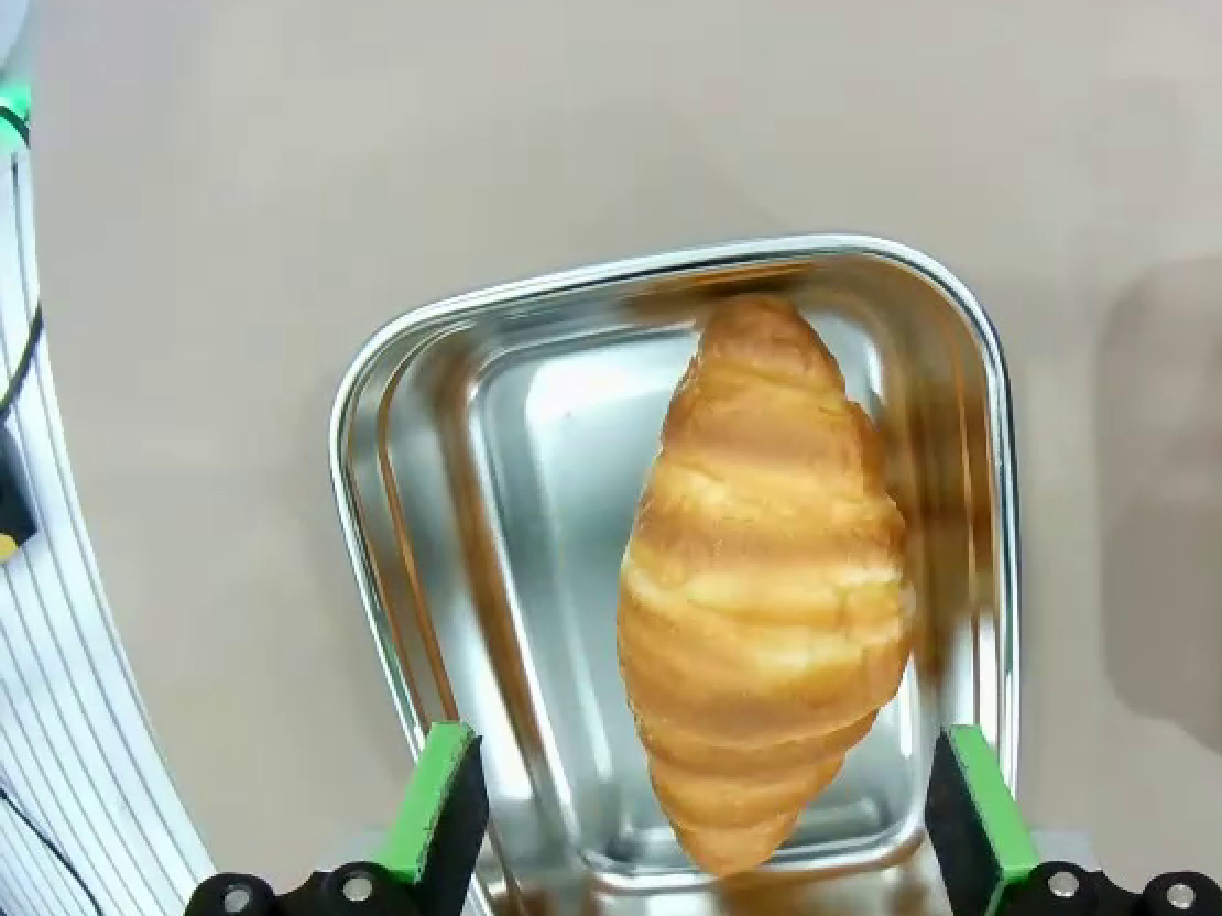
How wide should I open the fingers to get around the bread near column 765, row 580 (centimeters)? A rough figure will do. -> Around 6 cm.
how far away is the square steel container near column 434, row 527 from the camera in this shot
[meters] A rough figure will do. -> Around 0.17 m.
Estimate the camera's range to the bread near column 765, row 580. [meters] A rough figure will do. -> Around 0.16 m.
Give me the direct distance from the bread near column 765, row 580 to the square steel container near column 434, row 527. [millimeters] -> Around 75 mm.
